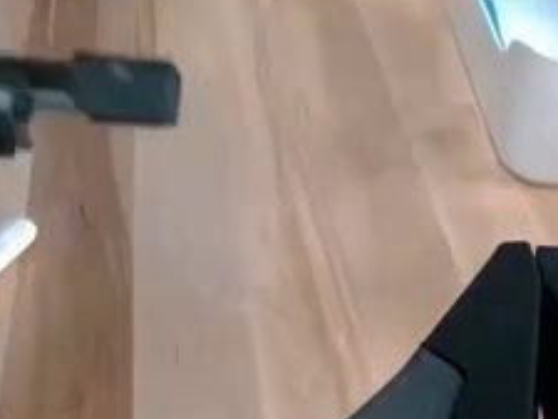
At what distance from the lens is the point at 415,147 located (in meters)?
0.414

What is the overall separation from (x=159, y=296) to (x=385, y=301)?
91 mm

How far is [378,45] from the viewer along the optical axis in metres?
0.481

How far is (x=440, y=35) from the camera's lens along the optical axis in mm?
492

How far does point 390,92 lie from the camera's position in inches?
17.63

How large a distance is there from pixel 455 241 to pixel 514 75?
0.269ft

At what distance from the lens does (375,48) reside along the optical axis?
47.9 cm

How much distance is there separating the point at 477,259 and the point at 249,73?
6.96 inches

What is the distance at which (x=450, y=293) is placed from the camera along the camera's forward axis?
0.344 m

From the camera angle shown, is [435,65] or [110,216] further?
[435,65]

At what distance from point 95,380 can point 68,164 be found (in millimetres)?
123

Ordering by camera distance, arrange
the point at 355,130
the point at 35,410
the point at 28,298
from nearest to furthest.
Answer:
the point at 35,410, the point at 28,298, the point at 355,130

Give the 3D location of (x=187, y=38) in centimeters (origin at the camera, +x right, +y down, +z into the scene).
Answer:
(-5.1, -10.0, 48.4)

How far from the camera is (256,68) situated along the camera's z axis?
46.2 cm

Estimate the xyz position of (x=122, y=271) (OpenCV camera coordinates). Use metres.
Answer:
(-0.061, 0.024, 0.356)

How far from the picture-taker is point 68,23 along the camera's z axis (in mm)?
491

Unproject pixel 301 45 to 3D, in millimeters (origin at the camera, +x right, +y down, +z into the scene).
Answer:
(14, -97, 480)

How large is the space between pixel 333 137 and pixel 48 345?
6.53 inches

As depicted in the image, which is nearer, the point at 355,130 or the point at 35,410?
the point at 35,410

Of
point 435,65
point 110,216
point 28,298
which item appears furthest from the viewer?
point 435,65

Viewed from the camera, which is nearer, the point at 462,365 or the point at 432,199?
the point at 462,365

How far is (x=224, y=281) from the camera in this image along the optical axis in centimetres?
35.2
